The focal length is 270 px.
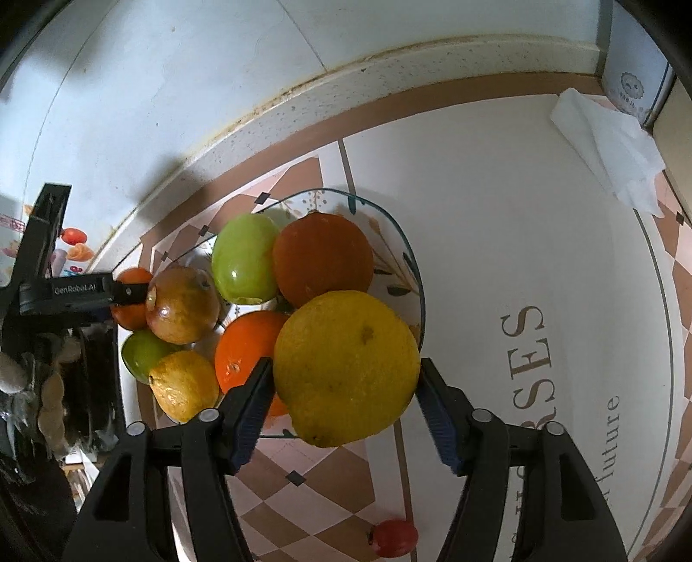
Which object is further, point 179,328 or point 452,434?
point 179,328

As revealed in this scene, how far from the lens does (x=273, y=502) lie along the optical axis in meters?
0.169

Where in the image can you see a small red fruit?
[394, 538]

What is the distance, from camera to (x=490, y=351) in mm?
138

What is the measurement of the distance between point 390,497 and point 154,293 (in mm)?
226

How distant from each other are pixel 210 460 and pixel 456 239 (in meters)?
0.168

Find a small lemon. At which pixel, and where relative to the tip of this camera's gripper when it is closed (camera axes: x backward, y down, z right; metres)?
(184, 385), offset (-0.026, 0.028, -0.114)

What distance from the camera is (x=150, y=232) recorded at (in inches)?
12.26

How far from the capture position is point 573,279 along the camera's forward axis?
123mm

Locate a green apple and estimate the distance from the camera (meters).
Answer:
[245,260], 0.152 meters

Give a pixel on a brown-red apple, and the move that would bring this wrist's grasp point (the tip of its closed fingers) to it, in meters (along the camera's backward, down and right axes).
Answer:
(182,305), offset (-0.041, -0.028, -0.120)

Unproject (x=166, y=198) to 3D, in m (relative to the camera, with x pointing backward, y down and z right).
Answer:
(-0.264, -0.119, -0.223)

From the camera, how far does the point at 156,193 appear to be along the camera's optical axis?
0.829 ft

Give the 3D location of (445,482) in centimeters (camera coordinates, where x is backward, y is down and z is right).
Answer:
(-12.9, 12.0, 6.4)

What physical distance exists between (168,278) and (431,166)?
0.213 metres

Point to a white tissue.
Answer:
(606, 147)

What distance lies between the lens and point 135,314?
0.184 meters

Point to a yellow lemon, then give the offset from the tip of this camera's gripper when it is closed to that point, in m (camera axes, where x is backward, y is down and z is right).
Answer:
(346, 368), offset (0.046, -0.013, 0.000)

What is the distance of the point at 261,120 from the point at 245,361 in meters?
0.212

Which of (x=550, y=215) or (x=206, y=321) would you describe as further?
(x=206, y=321)

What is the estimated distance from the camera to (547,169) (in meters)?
0.138

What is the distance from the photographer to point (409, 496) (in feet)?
0.443

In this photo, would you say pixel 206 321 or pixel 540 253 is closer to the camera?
pixel 540 253
